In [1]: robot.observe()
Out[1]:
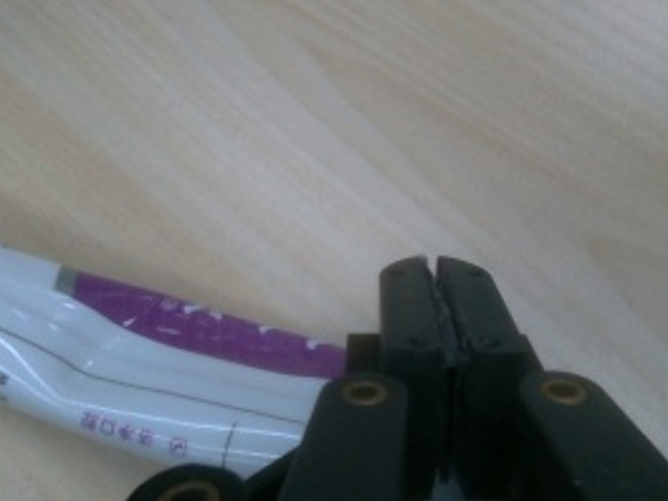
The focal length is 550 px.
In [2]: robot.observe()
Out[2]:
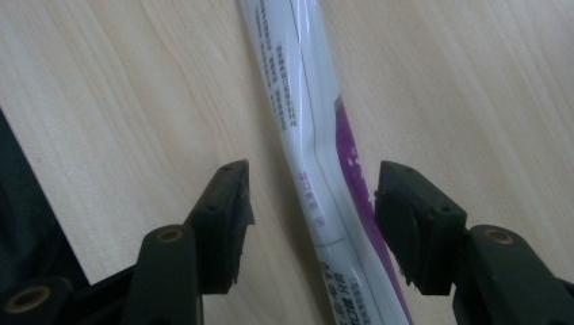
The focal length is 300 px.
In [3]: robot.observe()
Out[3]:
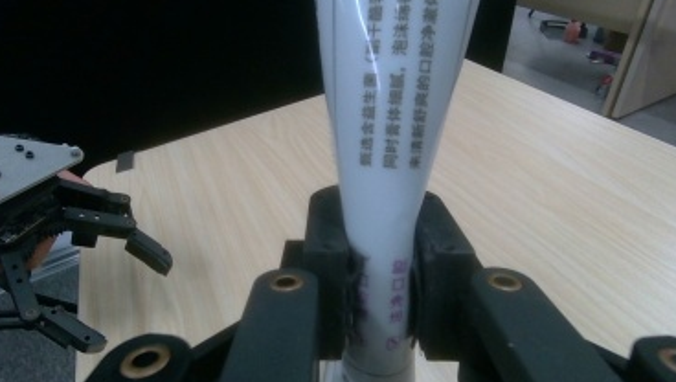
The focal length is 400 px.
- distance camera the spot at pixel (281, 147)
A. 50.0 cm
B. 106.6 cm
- A
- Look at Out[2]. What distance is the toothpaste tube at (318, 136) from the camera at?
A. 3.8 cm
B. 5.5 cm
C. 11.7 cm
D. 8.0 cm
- C
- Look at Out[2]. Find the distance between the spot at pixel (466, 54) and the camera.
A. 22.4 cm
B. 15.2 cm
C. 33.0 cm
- B
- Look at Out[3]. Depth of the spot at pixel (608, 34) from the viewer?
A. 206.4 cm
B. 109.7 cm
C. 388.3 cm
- A
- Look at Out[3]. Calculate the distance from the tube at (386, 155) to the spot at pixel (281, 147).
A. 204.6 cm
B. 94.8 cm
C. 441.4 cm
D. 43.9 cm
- D
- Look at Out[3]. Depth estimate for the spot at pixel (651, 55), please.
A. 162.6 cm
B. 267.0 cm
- A
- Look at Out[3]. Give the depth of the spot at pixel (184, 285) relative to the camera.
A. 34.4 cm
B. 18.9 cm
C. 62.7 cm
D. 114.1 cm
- A
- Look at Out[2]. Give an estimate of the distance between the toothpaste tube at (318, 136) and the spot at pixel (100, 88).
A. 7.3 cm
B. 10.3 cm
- B
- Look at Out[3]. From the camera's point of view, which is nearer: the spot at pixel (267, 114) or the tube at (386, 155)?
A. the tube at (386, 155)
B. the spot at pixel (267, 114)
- A
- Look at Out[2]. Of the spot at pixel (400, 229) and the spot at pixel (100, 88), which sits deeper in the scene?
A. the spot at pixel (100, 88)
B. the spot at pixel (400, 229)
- A
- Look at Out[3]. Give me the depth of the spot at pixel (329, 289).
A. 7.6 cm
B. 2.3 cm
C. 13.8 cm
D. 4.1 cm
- A
